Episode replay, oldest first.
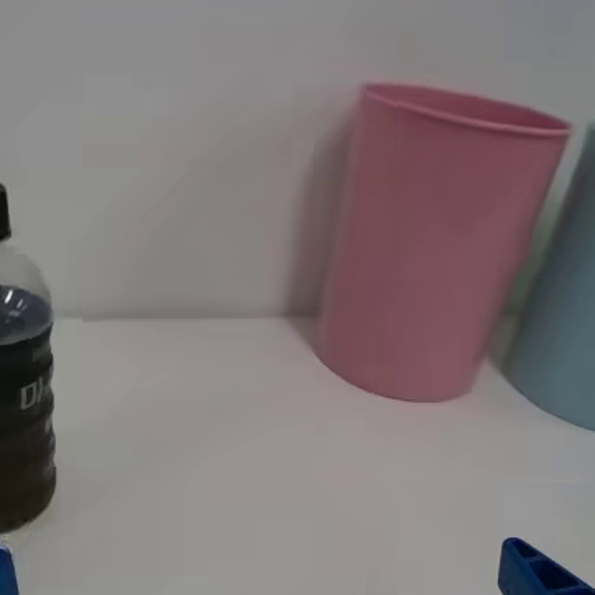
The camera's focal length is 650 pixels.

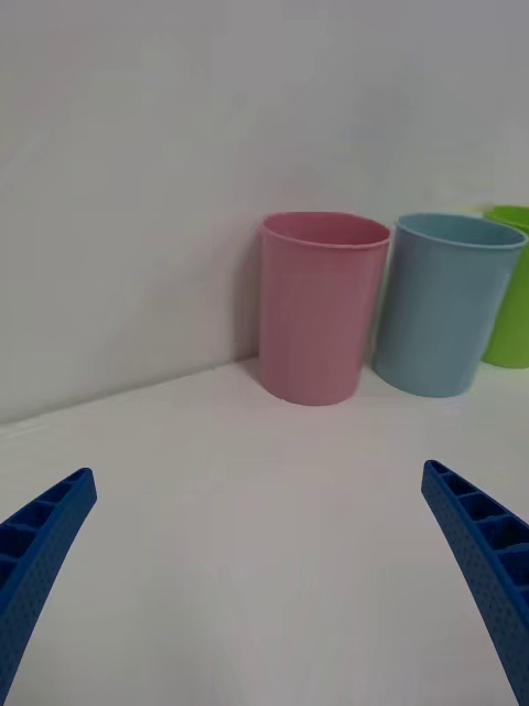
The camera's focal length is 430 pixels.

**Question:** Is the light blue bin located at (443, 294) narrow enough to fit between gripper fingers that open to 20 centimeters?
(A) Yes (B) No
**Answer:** A

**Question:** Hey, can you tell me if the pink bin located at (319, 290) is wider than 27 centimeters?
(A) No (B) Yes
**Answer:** A

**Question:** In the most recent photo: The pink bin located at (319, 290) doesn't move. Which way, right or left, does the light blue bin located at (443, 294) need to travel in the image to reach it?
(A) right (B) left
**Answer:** B

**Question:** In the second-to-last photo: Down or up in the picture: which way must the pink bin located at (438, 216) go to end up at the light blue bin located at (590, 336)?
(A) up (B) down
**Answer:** B

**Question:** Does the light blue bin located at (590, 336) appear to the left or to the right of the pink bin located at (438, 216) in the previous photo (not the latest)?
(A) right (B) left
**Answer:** A

